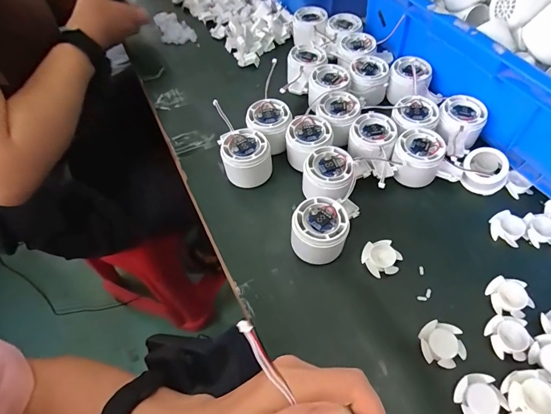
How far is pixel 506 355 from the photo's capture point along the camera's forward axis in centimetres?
31.3

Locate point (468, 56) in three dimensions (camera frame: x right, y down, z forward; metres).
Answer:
(0.240, -0.186, 0.415)

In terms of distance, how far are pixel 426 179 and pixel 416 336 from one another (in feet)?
0.611

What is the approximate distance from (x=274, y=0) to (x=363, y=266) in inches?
20.51

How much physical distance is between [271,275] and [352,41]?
0.383 metres

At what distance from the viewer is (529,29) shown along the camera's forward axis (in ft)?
1.313

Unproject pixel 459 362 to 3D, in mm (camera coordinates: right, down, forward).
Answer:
(172, 144, 313)

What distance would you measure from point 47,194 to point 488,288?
1.986 ft

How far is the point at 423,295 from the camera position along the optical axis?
355 mm

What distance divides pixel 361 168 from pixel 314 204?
0.095 meters

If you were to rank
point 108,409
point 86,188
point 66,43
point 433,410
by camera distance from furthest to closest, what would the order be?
point 86,188, point 66,43, point 433,410, point 108,409

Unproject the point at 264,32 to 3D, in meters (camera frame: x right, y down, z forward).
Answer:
(-0.017, -0.293, 0.594)

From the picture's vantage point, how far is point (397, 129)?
422 mm

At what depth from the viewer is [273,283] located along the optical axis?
0.375m

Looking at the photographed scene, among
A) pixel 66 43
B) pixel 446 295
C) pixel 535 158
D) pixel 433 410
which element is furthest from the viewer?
pixel 66 43

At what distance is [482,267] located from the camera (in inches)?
14.26

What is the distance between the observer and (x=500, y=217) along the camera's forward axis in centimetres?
38.4

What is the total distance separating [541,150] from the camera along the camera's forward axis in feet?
1.291

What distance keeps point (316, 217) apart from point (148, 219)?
399 millimetres

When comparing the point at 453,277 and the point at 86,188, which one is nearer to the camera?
the point at 453,277

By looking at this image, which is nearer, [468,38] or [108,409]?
[108,409]

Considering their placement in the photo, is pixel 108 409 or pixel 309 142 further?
pixel 309 142

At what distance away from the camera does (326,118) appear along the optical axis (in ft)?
1.445
